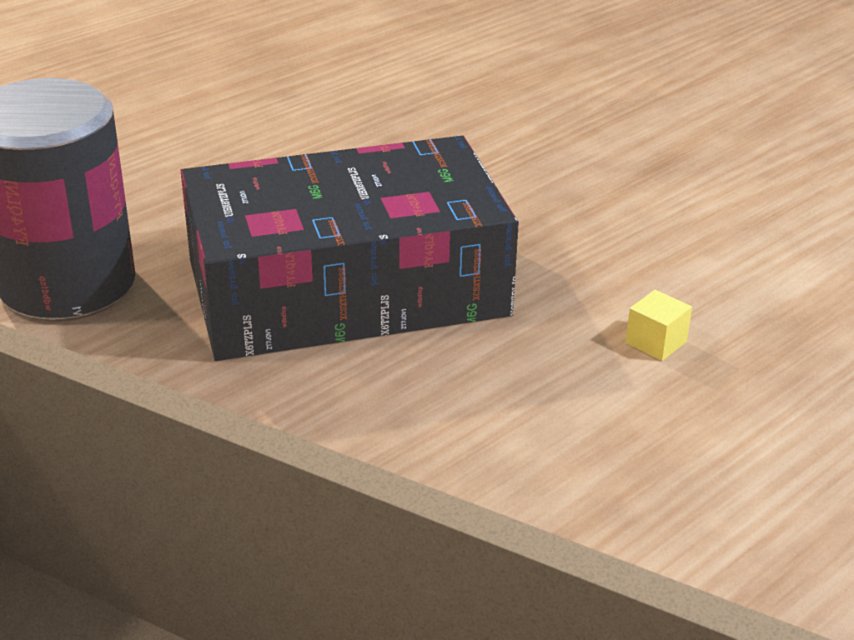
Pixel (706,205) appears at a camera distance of 32.4 in.
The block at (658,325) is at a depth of 27.0 in.
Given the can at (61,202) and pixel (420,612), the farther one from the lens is the can at (61,202).
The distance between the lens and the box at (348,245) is 26.4 in.
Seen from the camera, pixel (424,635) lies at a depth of 18.0 in.
